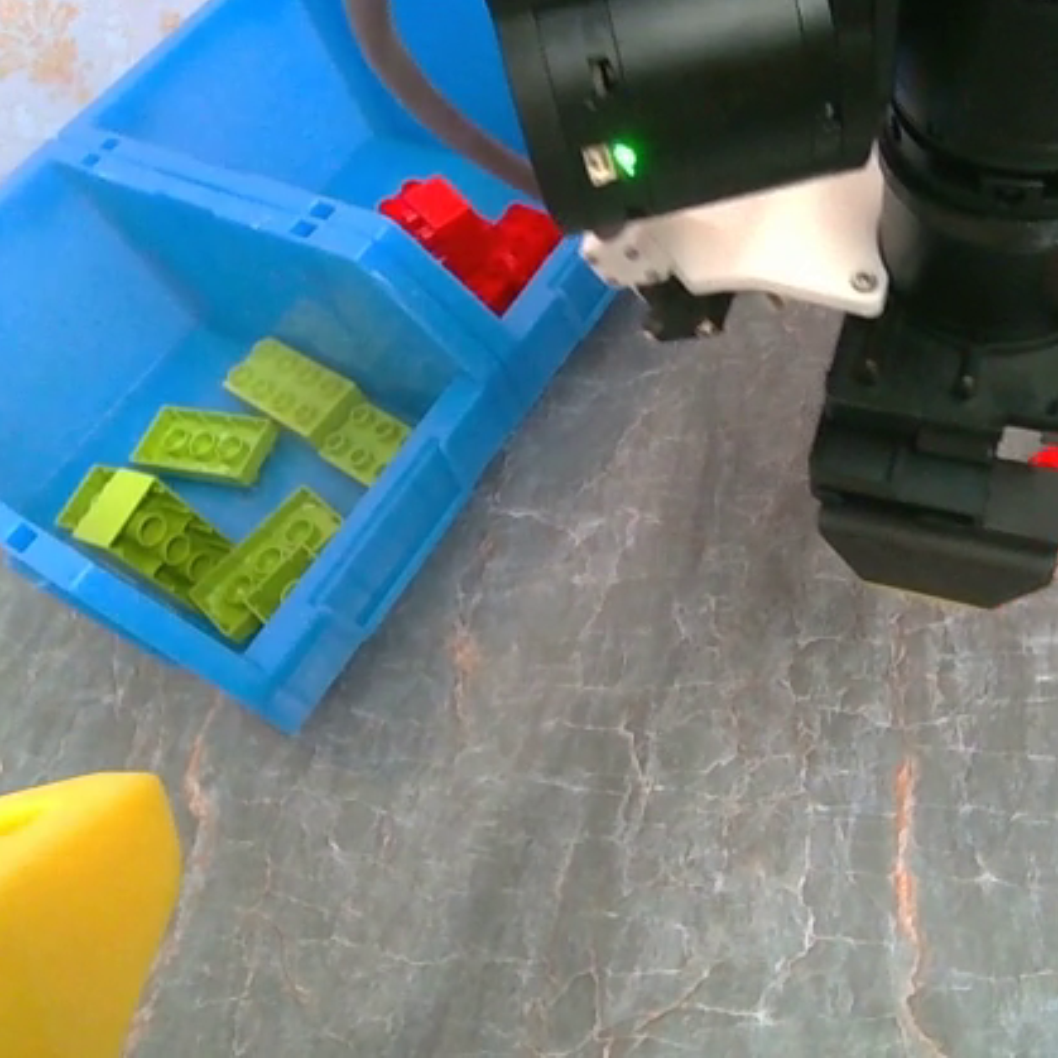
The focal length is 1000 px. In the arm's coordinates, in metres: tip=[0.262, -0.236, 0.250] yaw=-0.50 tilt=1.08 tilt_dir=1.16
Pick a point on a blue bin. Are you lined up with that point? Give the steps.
Blue bin: at (195, 223)
Spot straight below the gripper: (826, 1043)
Offset right in the picture ~ -0.220 m
Offset up in the picture ~ 0.286 m
Picture right, in the arm's axes = (cos(yaw), sin(yaw)) = (cos(-0.50), sin(-0.50)) = (0.878, -0.479)
Picture up, in the arm's axes = (-sin(yaw), cos(yaw)) = (0.479, 0.878)
Move = offset right * picture right + offset up * picture up = -0.220 * (0.878, -0.479) + 0.286 * (0.479, 0.878) = (-0.056, 0.356) m
New position = tip + move = (0.262, -0.236) + (-0.056, 0.356) = (0.206, 0.120) m
Distance to move = sqrt((-0.056)**2 + 0.356**2) = 0.360 m
Lined up (within 0.02 m)? 0.360 >= 0.02, so no
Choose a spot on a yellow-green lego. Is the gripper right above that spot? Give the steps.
Yellow-green lego: at (205, 445)
Spot straight below the gripper: (826, 1043)
Offset right in the picture ~ -0.257 m
Offset up in the picture ~ 0.240 m
Picture right, in the arm's axes = (cos(yaw), sin(yaw)) = (cos(-0.50), sin(-0.50)) = (0.878, -0.479)
Picture up, in the arm's axes = (-sin(yaw), cos(yaw)) = (0.479, 0.878)
Move = offset right * picture right + offset up * picture up = -0.257 * (0.878, -0.479) + 0.240 * (0.479, 0.878) = (-0.111, 0.334) m
New position = tip + move = (0.262, -0.236) + (-0.111, 0.334) = (0.151, 0.098) m
Distance to move = sqrt((-0.111)**2 + 0.334**2) = 0.352 m
Lined up (within 0.02 m)? 0.352 >= 0.02, so no
